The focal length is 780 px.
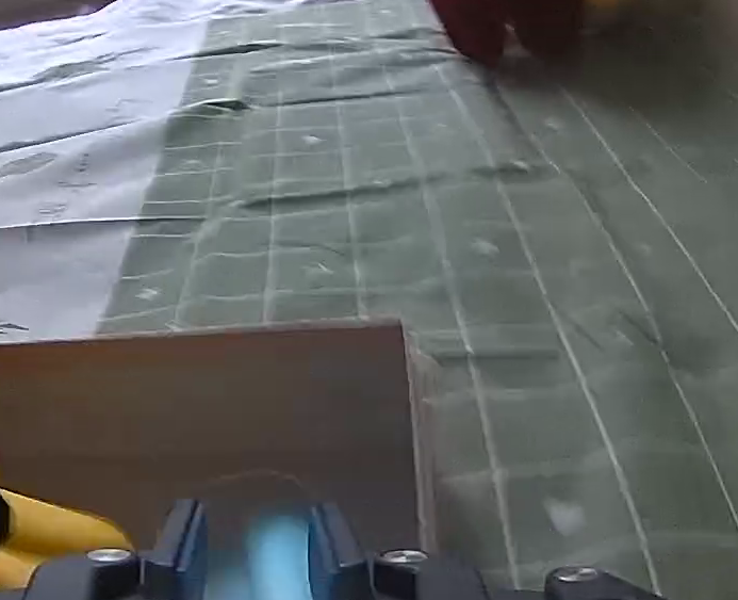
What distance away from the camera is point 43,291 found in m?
0.469

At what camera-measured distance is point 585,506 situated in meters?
0.306

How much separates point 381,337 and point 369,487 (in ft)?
0.203

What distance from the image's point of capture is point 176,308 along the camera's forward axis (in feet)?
1.455

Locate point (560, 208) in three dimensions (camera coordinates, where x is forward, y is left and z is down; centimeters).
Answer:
(50.5, -12.5, -5.9)

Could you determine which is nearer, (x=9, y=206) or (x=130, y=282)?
(x=130, y=282)

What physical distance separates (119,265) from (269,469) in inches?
8.67

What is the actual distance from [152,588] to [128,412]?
0.240 meters

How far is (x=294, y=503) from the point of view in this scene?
311mm

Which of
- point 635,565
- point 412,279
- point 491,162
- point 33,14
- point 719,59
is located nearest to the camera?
point 635,565

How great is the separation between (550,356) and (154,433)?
0.192m

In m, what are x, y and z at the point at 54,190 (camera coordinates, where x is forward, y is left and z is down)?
(0.588, 0.244, -0.088)

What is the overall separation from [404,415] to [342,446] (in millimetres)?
29

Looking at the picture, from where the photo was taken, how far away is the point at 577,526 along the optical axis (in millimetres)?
297

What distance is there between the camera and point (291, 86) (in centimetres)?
72.9

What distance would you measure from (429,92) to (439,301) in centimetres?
32.1

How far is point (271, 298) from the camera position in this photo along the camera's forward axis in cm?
44.5

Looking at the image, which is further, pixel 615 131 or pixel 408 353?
pixel 615 131

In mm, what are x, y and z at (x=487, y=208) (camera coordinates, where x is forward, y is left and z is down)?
(511, -77, -59)

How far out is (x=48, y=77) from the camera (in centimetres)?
85.8

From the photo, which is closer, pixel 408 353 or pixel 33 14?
pixel 408 353

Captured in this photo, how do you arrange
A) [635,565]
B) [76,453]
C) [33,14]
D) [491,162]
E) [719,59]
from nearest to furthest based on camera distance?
1. [635,565]
2. [76,453]
3. [491,162]
4. [719,59]
5. [33,14]

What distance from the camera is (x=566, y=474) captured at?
0.320 metres
